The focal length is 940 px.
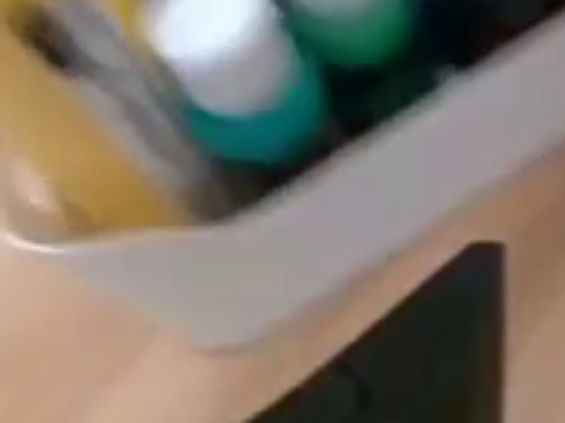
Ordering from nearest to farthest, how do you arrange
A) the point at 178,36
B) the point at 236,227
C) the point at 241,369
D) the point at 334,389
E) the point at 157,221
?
1. the point at 334,389
2. the point at 178,36
3. the point at 236,227
4. the point at 157,221
5. the point at 241,369

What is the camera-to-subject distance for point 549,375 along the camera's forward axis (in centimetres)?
25.1

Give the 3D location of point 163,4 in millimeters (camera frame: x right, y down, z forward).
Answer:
(-25, -46, 218)

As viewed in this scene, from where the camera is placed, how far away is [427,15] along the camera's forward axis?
0.251 metres

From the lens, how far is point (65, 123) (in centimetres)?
22.8

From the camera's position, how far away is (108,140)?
0.236 metres

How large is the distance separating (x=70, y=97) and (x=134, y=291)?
58mm

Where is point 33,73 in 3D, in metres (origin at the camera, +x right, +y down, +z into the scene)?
(-0.051, -0.030, 0.215)

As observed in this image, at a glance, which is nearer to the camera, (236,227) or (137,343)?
(236,227)

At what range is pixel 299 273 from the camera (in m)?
0.267

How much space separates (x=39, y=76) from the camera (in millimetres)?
216

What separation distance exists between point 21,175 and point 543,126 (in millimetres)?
138

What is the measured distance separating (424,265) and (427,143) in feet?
0.163

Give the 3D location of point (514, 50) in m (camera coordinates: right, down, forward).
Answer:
(0.059, -0.041, 0.235)

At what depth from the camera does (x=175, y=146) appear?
245mm

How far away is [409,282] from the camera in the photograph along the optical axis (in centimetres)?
28.0

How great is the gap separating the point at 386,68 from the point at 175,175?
0.196 feet

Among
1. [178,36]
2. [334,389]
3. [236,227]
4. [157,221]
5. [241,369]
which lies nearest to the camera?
[334,389]

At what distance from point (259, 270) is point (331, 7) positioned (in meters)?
0.073

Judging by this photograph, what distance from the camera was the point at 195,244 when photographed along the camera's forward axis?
0.780 ft

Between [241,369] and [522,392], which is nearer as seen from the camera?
[522,392]

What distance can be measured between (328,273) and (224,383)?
0.043 metres

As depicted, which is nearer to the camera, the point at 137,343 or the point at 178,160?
the point at 178,160
